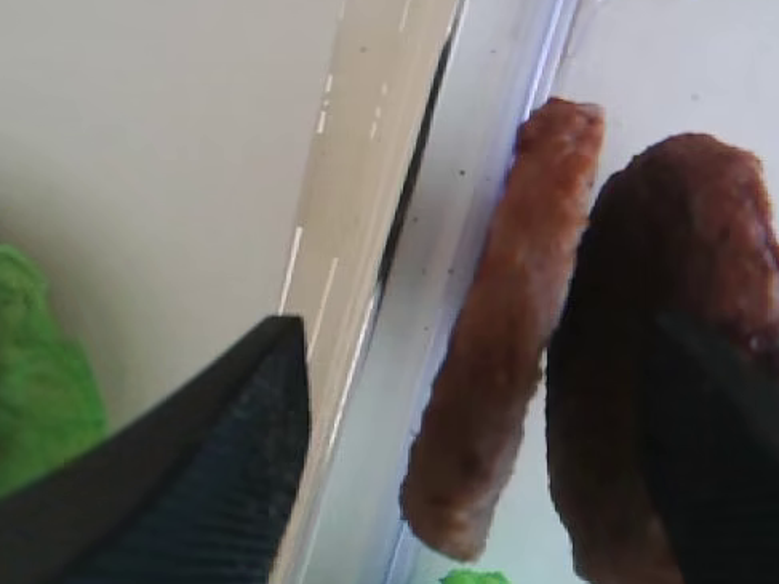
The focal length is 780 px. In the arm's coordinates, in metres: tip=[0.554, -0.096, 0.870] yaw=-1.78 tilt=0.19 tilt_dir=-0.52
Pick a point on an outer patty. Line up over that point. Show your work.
Outer patty: at (704, 232)
Spot straight below the gripper: (475, 366)
Error right in the image: about 0.037 m
Error up in the image: about 0.020 m
Image right, in the arm's axes = (cos(yaw), sin(yaw)) = (cos(-1.78), sin(-1.78)) = (-0.208, -0.978)
Image up, in the arm's axes = (-sin(yaw), cos(yaw)) = (0.978, -0.208)
Move = error right * image right + error up * image up = 0.037 * (-0.208, -0.978) + 0.020 * (0.978, -0.208) = (0.012, -0.040) m
Goal = tip + move = (0.554, -0.096) + (0.012, -0.040) = (0.566, -0.136) m
Length of the move = sqrt(0.012^2 + (-0.040)^2) = 0.042 m
Lined up already (within 0.02 m)? 0.042 >= 0.02, so no
